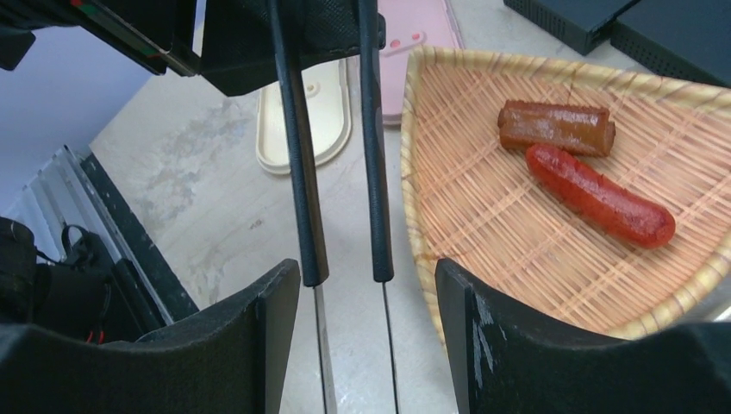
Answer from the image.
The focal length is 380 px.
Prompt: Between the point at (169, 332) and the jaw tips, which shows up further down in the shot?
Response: the point at (169, 332)

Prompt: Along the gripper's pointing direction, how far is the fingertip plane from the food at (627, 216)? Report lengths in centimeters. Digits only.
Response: 5.9

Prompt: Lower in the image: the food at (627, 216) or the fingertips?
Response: the fingertips

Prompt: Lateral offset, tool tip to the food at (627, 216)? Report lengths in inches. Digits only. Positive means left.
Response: -5.7

